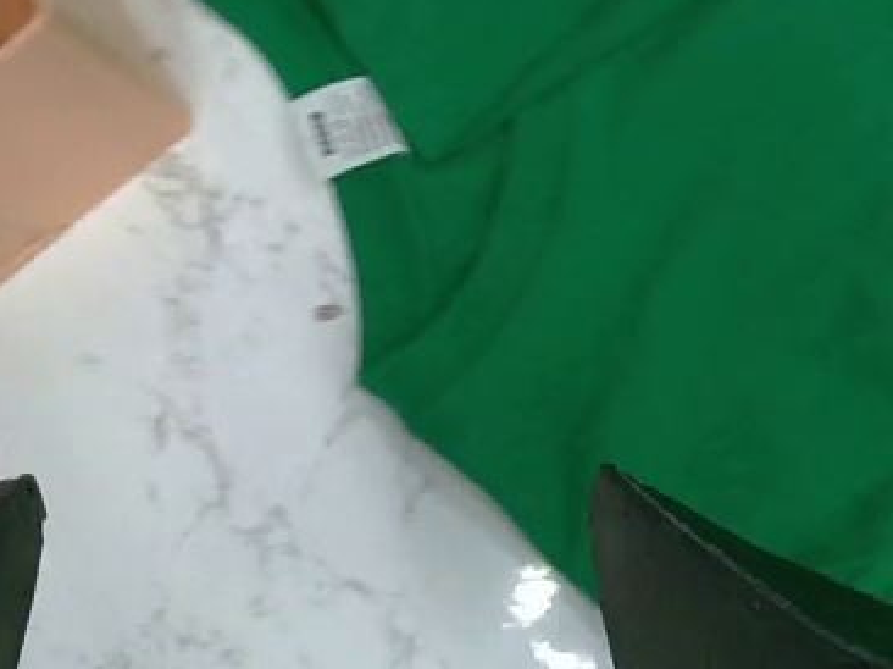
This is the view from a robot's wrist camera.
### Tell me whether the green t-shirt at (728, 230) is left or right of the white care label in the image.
right

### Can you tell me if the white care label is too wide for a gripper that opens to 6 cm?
No

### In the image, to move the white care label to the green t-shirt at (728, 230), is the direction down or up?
down

